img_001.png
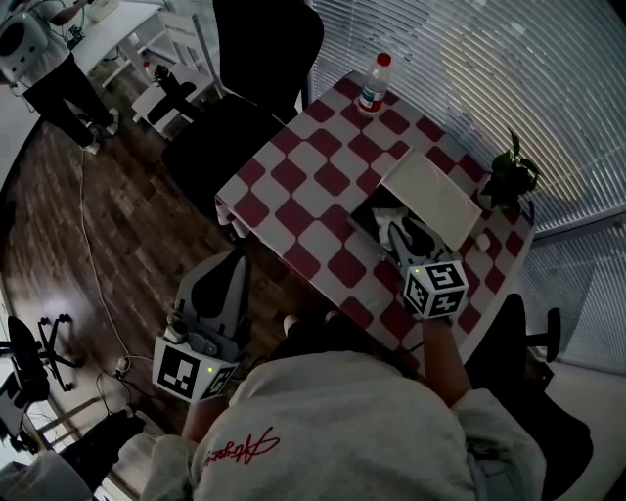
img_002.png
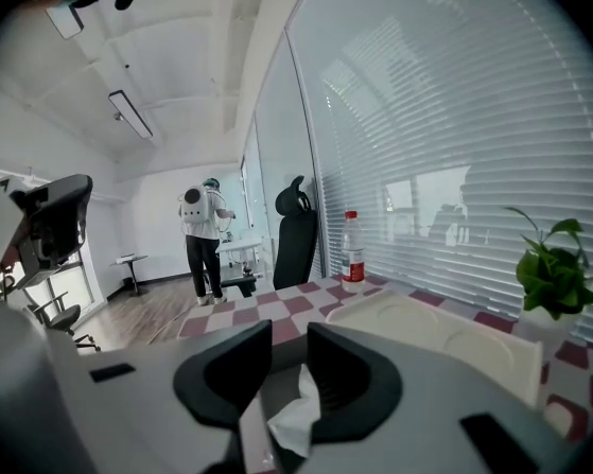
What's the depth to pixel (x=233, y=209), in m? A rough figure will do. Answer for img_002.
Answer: around 3.5 m
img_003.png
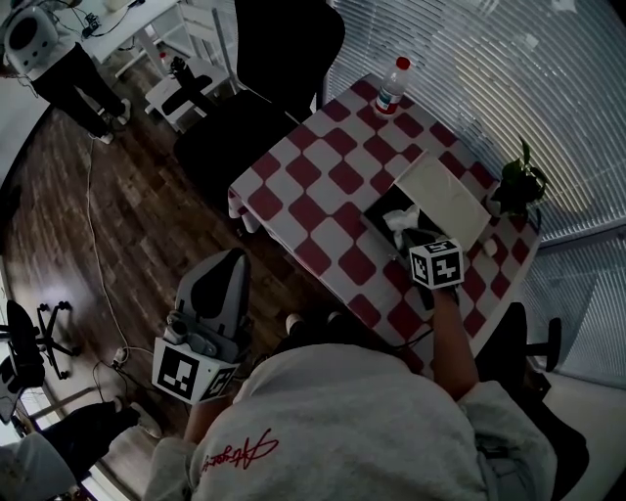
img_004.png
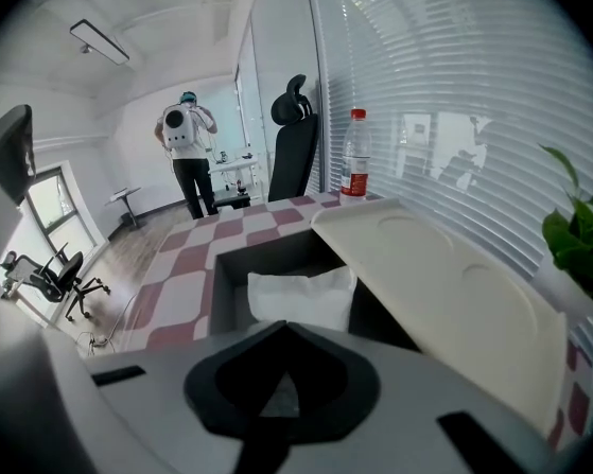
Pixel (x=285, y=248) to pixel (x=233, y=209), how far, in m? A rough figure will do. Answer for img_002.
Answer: around 3.1 m
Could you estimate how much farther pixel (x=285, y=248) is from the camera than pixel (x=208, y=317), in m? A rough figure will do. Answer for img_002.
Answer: around 0.5 m
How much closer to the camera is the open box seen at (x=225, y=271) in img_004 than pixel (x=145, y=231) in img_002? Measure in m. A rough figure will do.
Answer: 2.6 m
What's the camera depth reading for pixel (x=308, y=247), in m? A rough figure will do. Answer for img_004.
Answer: around 0.2 m
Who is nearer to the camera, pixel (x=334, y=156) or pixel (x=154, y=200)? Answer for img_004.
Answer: pixel (x=334, y=156)
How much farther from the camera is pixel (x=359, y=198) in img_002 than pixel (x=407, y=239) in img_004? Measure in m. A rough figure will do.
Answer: 0.4 m
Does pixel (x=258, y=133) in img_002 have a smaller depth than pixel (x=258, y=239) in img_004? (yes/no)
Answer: no
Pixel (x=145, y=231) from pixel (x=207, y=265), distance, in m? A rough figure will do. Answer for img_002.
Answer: around 2.5 m
